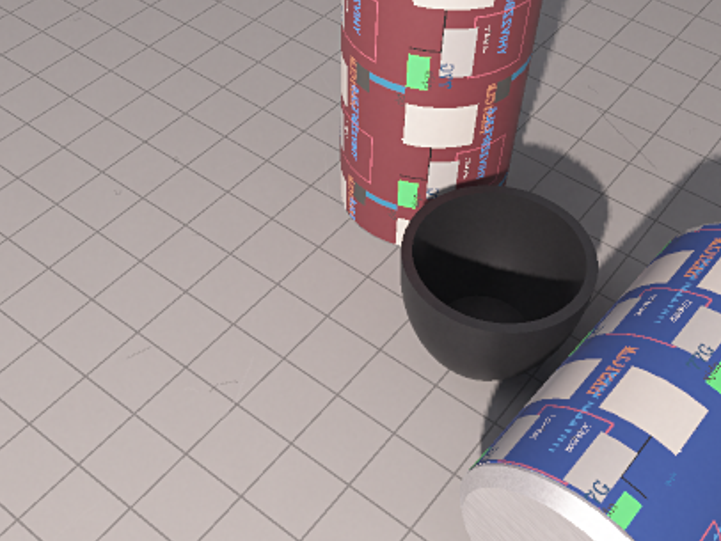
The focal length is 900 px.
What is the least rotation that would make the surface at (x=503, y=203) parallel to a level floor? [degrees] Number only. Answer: 87
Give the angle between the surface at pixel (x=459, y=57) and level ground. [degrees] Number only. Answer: 90
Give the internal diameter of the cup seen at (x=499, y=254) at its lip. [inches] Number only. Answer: 2.2
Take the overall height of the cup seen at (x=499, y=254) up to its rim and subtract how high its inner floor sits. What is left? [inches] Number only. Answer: 1.7
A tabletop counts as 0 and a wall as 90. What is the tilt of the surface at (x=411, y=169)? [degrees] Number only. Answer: 90
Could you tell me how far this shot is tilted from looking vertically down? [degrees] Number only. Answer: 41
